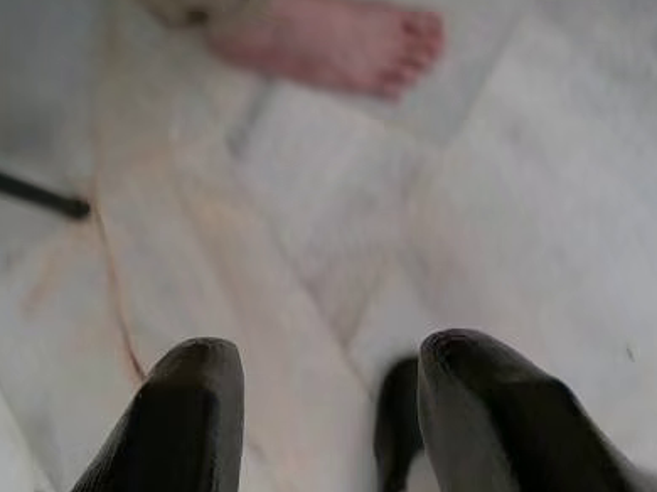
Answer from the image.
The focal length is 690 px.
**I want to know how far the surface at <649, 240> is from the camera.
[a] 112 cm [b] 67 cm**
b

**Distance, the surface at <538, 192> to the surface at <560, 164>?
[a] 4 cm [b] 7 cm**
a

**What's the range from the camera to the surface at <484, 315>?
[a] 66 cm [b] 118 cm**
a

**Estimate how far from the lens the surface at <241, 132> is.
[a] 118 cm [b] 42 cm [c] 71 cm**
c

**Not the pixel distance, the real one: how far is the surface at <241, 132> from the surface at <649, 240>?
[a] 22 cm [b] 6 cm [c] 12 cm [d] 41 cm**
d

